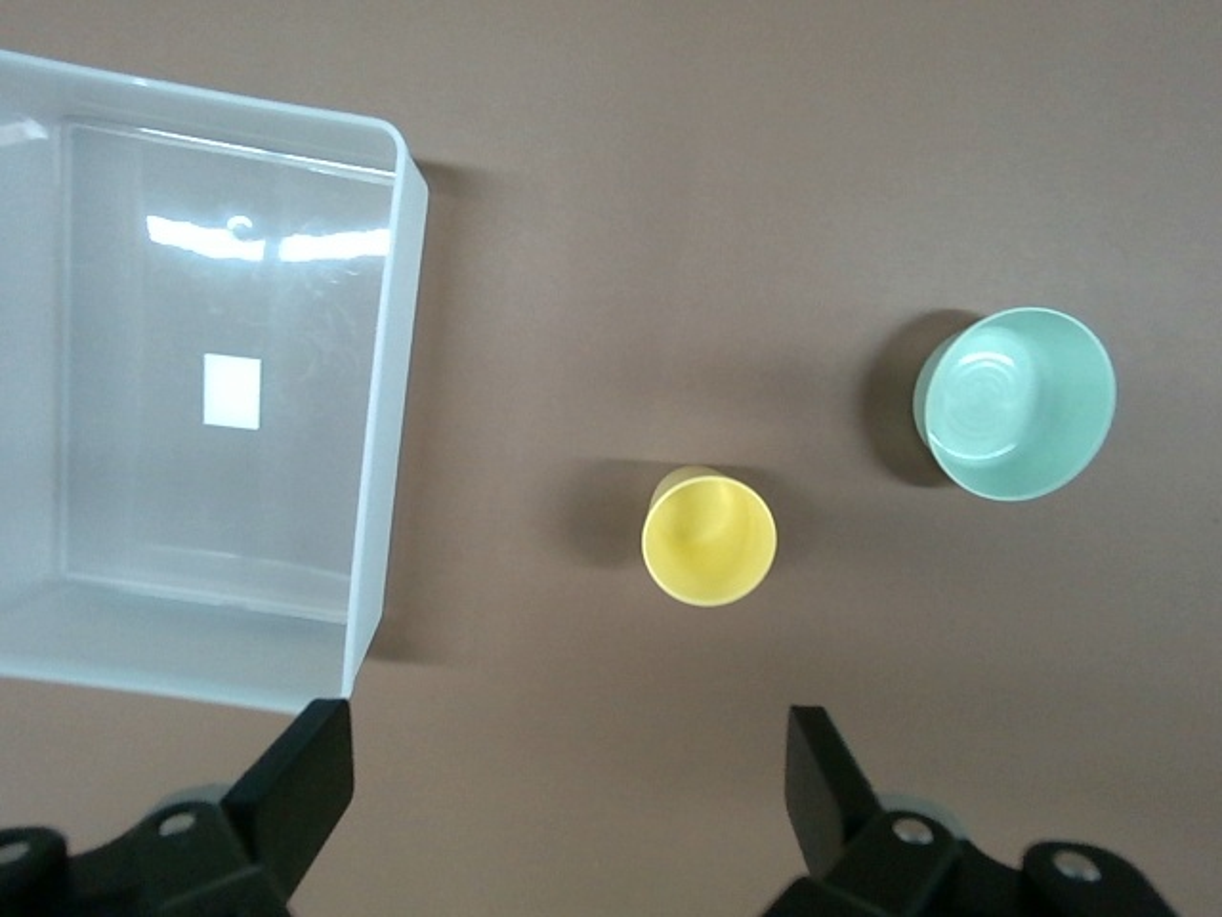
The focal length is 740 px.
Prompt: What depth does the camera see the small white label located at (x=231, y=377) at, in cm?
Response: Roughly 47.3 cm.

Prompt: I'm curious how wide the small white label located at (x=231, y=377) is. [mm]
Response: About 37 mm, judging by the image.

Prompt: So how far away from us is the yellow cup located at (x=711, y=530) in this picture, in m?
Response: Estimated at 0.504 m.

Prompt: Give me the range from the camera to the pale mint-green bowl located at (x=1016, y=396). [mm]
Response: Roughly 497 mm from the viewpoint.

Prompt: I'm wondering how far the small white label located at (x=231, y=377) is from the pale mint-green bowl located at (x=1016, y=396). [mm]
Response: Close to 518 mm.

